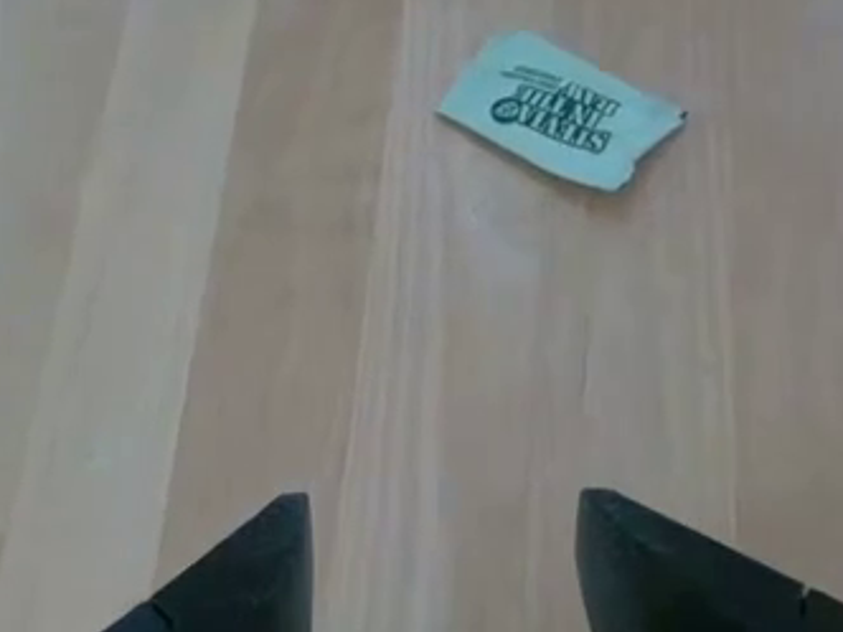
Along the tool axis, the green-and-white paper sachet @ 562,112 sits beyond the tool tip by 13.9 cm.
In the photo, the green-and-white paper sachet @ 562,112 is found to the right of the gripper.
